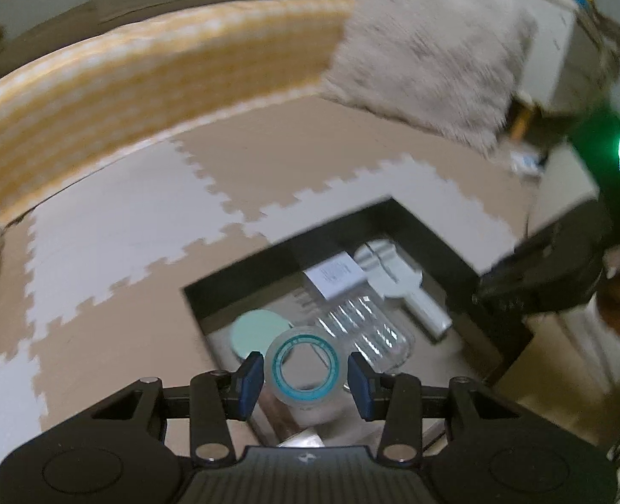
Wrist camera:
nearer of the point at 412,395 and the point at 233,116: the point at 412,395
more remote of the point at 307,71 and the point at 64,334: the point at 307,71
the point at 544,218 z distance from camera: 30.8 centimetres
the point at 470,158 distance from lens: 48.3 centimetres
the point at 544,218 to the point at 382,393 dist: 34.8 centimetres
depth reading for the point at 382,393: 9.6 centimetres
